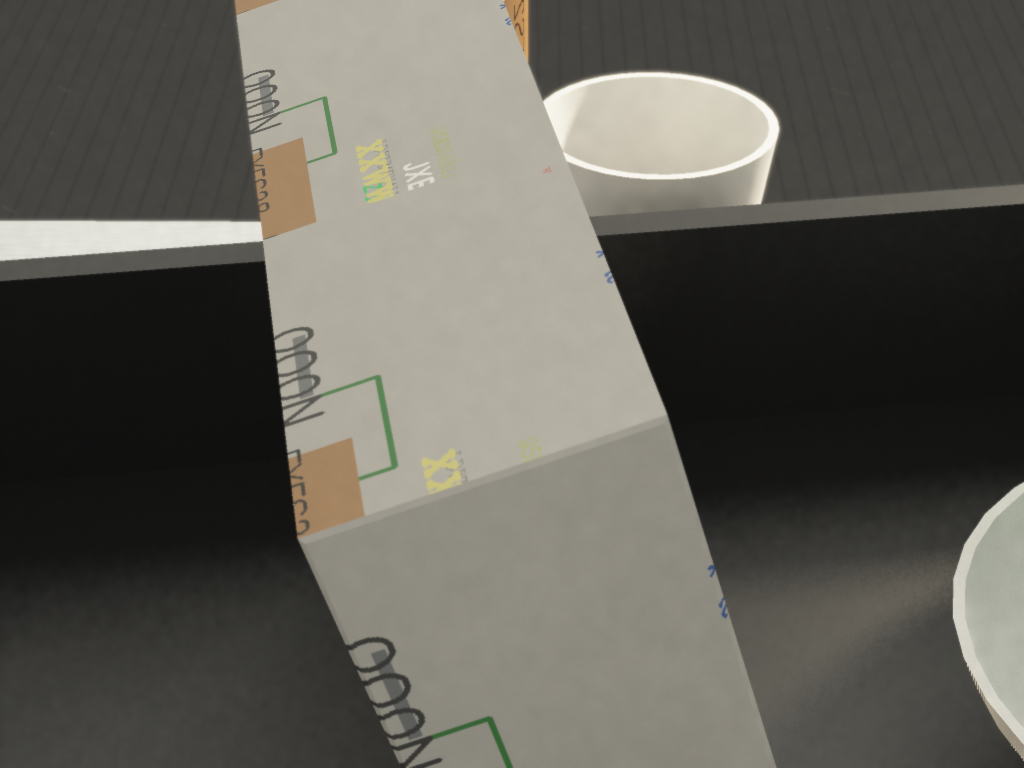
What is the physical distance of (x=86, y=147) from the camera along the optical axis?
2.724 metres

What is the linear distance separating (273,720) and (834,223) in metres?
0.234

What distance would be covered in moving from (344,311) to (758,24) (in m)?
2.781

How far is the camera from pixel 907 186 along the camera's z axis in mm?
2629

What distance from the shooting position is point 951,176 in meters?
2.652

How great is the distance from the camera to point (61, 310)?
0.633 m

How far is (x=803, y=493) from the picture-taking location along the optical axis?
657 mm

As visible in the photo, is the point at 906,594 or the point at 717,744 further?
the point at 906,594

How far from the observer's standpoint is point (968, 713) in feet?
1.872

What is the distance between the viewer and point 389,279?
0.357 meters

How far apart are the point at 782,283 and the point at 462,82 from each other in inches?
10.84

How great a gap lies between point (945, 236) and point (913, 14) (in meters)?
2.514

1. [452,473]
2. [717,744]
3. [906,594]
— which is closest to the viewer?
[452,473]

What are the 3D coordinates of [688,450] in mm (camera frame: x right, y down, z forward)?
(56, 21, 677)

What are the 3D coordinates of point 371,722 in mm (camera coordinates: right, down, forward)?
(-38, 91, 568)

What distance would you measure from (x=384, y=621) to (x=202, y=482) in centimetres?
35.6

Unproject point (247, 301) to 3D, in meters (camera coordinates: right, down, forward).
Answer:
(-0.080, -0.025, 0.641)

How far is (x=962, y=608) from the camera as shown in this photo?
535 mm

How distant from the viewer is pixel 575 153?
0.738m

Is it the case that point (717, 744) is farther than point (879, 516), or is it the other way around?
point (879, 516)

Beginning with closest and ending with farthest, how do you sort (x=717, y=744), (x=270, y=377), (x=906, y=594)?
1. (x=717, y=744)
2. (x=906, y=594)
3. (x=270, y=377)

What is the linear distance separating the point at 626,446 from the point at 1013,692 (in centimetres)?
27.3
